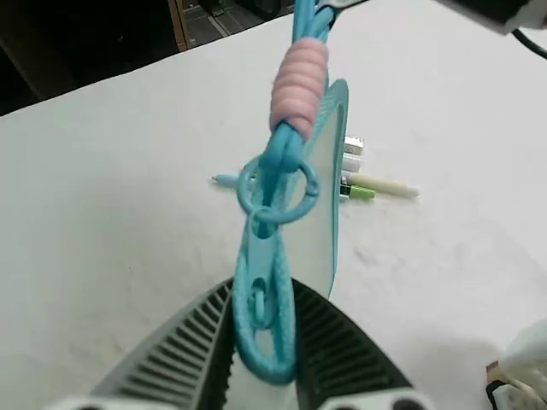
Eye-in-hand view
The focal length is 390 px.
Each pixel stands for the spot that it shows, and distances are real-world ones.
Query: Measure pixel (114, 240) to pixel (57, 120), straight line.
Result: 19.1 centimeters.
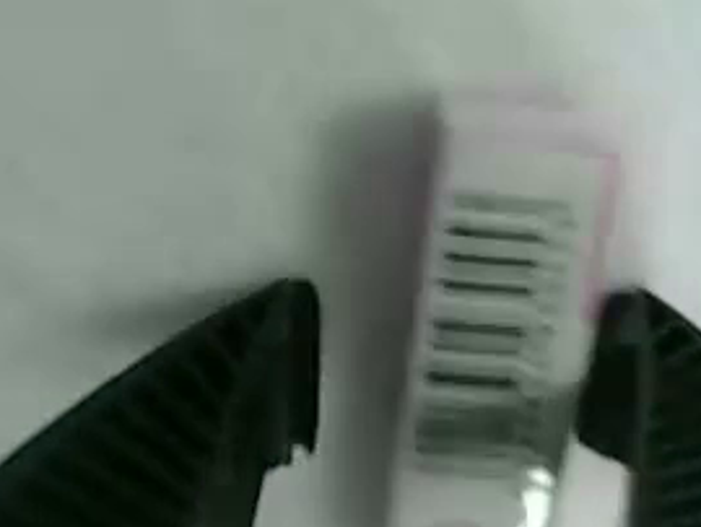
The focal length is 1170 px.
Query: Measure the small pink block at (486, 385) to pixel (32, 196), straight line.
Result: 5.3 centimeters.
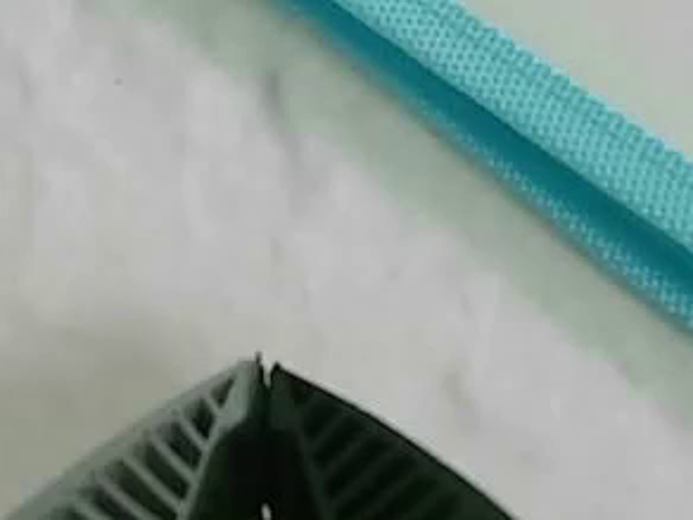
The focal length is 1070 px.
Query: Measure pixel (79, 409) to pixel (297, 8), straight line.
Result: 7.5 centimeters.
